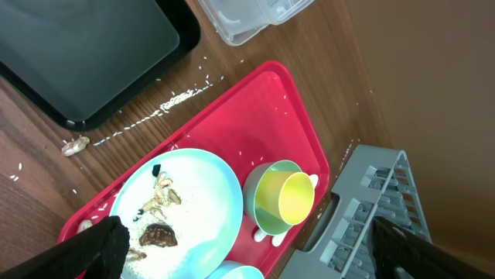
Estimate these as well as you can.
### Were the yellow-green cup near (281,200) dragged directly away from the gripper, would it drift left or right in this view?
right

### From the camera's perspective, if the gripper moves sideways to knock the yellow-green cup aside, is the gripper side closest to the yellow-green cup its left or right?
right

